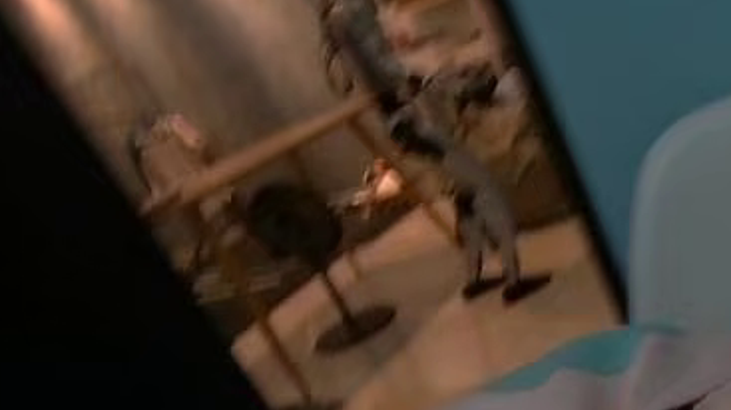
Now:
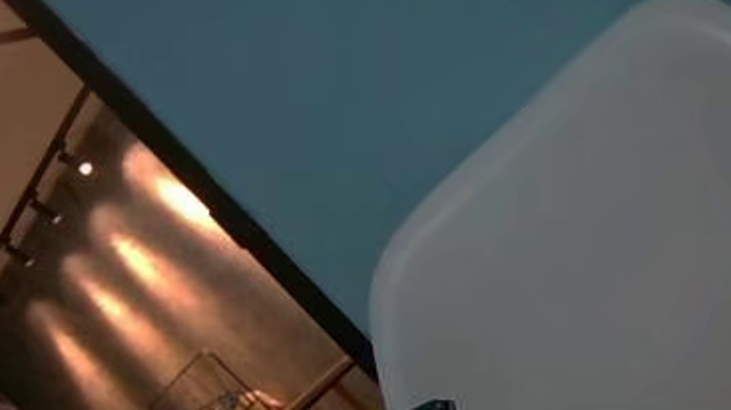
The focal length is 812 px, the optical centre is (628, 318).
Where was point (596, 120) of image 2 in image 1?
out of view
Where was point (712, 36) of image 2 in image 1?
out of view
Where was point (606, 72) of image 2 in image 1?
out of view
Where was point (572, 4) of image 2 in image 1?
out of view
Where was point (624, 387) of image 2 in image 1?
out of view
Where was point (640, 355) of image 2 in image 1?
out of view
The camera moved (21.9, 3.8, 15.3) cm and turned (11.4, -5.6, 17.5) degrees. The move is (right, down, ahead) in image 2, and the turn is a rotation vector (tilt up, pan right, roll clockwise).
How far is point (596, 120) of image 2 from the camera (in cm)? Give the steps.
In image 1: out of view, so can't triangulate
Depth by eye: about 41.3 cm
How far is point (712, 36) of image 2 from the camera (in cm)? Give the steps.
In image 1: out of view, so can't triangulate
Depth by eye: about 38.5 cm
